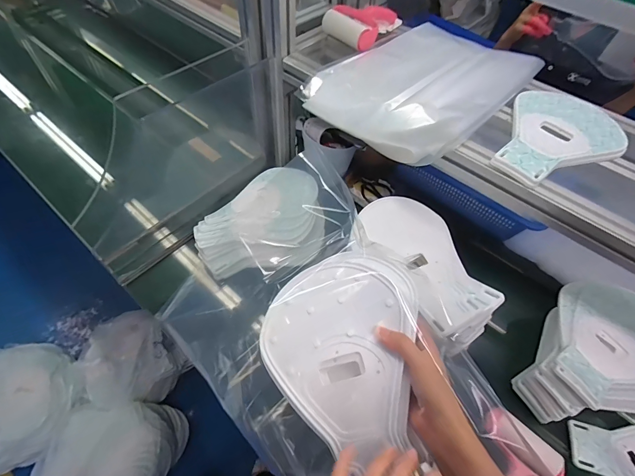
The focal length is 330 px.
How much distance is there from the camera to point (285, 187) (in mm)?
773

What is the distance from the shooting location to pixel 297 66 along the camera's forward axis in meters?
0.626

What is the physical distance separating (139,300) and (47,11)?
202.4cm

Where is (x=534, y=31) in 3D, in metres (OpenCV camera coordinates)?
(0.532, -0.506, 0.808)

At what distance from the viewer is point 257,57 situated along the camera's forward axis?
677 mm

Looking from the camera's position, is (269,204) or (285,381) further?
(269,204)

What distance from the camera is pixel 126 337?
118.7 centimetres

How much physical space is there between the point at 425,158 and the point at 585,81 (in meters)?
0.802

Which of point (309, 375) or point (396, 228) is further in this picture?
point (396, 228)

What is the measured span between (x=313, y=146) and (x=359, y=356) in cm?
52.1

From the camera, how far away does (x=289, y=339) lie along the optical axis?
0.392 metres

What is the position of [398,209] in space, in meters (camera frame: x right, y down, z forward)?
(0.142, -0.050, 0.575)

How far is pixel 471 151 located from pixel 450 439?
39.5 centimetres

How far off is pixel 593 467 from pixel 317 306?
0.541m

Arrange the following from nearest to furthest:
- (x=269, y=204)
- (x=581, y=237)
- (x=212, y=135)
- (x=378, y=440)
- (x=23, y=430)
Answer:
(x=378, y=440) → (x=581, y=237) → (x=269, y=204) → (x=23, y=430) → (x=212, y=135)

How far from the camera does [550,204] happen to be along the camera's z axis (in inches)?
18.02

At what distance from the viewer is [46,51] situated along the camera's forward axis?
1.791 metres

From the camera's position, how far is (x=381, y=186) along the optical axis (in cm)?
83.0

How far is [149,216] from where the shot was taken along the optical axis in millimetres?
1648

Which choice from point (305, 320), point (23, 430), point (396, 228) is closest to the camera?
point (305, 320)

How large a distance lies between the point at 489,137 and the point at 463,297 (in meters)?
0.289

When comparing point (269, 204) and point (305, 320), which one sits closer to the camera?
point (305, 320)

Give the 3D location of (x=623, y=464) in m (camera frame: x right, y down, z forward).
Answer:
(0.491, 0.365, 0.530)
